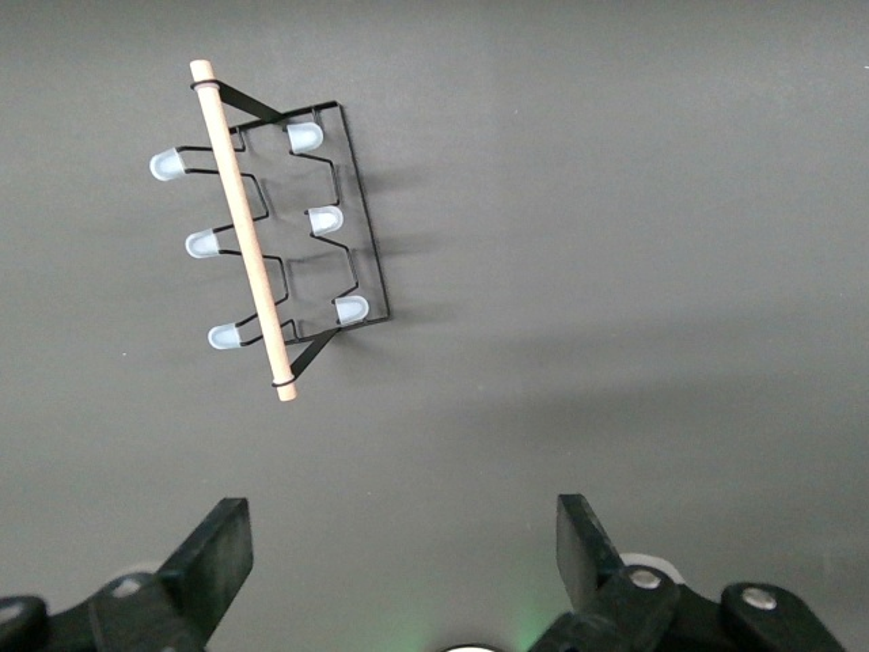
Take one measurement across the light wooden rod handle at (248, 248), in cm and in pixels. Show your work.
Physical span ~ 24.6 cm
Endpoints: (198, 60), (289, 399)
Apparent span = sqrt((289 - 198)**2 + (399 - 60)**2) = 351 px
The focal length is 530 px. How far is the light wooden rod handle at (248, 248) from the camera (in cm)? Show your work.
Distance = focal length * physical span / apparent span = 530 * 24.6 / 351 = 37.1 cm
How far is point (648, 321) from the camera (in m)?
0.571
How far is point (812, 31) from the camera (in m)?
0.507
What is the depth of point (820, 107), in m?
0.522
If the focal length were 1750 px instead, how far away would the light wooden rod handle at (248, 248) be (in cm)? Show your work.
Distance = focal length * physical span / apparent span = 1750 * 24.6 / 351 = 122.6 cm
